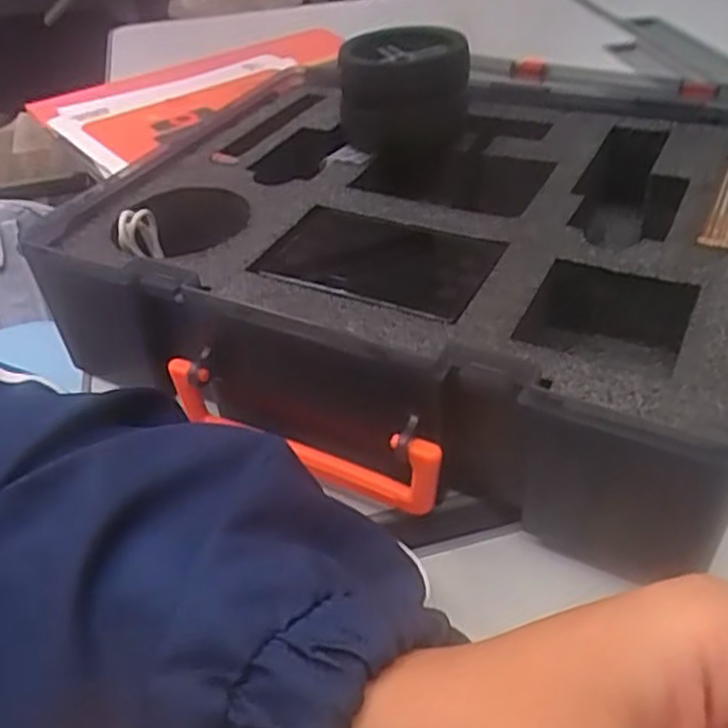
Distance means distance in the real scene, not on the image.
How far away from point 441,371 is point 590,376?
48 millimetres

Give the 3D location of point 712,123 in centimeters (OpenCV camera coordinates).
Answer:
(17.6, -12.1, 37.0)

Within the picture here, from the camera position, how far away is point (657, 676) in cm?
12.7

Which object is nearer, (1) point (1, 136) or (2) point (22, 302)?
(2) point (22, 302)

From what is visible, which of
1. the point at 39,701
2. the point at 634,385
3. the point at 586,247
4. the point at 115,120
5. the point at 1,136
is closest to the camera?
the point at 39,701

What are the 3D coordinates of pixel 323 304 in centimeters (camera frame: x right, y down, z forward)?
(-1.5, -2.3, 27.8)

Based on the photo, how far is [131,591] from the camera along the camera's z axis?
0.614ft

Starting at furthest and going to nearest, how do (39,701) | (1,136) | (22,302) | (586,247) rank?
(1,136)
(22,302)
(586,247)
(39,701)

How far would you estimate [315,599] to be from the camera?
17.0 cm

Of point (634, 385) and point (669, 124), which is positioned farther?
point (669, 124)

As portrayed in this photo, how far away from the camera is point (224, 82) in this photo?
2.094 ft

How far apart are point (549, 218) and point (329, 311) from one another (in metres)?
0.105

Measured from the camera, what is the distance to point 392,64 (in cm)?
36.2

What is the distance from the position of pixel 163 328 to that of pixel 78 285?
40mm

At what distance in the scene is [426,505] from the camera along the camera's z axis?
0.882 ft

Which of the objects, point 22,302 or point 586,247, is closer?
point 586,247

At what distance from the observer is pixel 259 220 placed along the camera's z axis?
332 millimetres

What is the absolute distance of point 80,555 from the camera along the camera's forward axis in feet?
0.640

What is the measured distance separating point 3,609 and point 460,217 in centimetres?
22.4

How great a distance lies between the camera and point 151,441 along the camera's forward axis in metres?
0.218

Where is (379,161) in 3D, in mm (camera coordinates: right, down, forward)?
(8, -103, 371)

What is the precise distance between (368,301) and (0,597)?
0.504ft

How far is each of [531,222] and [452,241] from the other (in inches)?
1.44
